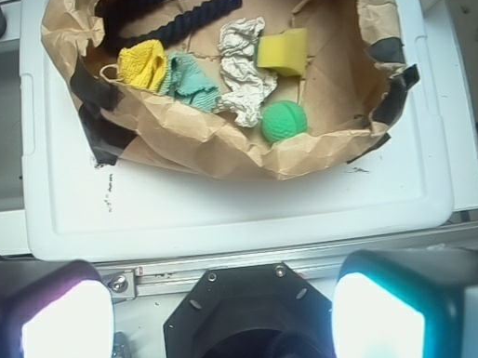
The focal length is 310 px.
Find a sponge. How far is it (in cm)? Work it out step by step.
Pixel: (282, 52)
Opposite edges: (281, 33), (281, 74)
Apparent size = 74 − 33 = 41 px
Actual size ≈ 3.4 cm
Distance = focal length × actual size ÷ apparent size = 310 × 3.4 ÷ 41 = 25.7 cm
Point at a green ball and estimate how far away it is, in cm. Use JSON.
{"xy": [285, 117], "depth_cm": 25.4}
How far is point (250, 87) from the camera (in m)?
0.28
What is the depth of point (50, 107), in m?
0.30
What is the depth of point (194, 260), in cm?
28.4
